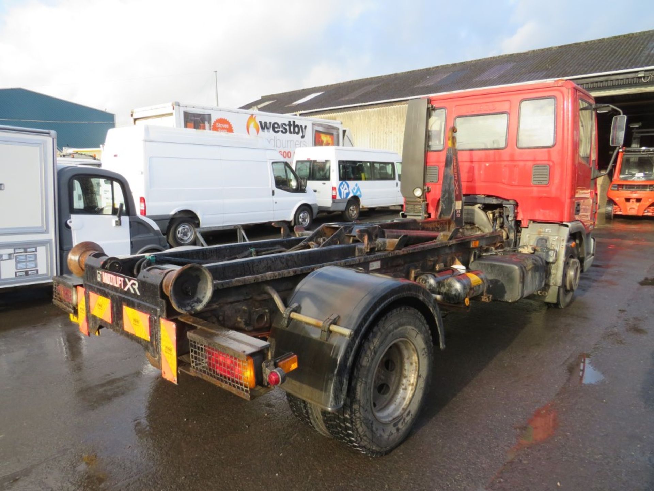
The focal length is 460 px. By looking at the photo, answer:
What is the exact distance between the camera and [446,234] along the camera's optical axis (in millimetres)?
4844

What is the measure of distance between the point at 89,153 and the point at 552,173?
90.9 feet

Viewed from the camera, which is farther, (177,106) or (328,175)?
(328,175)

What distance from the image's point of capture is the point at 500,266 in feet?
16.2

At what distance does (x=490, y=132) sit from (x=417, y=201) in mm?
1318

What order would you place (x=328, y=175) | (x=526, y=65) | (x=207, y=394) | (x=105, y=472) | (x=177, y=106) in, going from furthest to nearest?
(x=526, y=65), (x=328, y=175), (x=177, y=106), (x=207, y=394), (x=105, y=472)

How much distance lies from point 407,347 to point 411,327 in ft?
0.55

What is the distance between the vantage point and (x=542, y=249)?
5.71 metres

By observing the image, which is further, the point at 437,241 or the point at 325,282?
the point at 437,241

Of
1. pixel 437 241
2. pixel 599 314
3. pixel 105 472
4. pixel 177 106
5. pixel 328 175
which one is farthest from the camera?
pixel 328 175

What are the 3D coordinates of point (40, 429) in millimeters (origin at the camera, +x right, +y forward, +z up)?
(-2016, 3203, -1290)

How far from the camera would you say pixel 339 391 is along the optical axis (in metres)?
2.47

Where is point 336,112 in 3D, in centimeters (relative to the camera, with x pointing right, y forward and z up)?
(54, 2614, 761)

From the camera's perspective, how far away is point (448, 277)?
4.34 metres

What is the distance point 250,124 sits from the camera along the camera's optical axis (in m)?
15.5

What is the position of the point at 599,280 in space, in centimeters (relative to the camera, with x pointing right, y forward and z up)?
(471, 788, -60)

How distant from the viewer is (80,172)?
6629mm

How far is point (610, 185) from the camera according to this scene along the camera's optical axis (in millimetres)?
17438

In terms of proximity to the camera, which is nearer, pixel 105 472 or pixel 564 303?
pixel 105 472

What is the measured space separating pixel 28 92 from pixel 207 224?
40.9 meters

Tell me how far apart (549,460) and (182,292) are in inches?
97.2

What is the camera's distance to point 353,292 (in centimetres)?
275

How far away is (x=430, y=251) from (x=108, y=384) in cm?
319
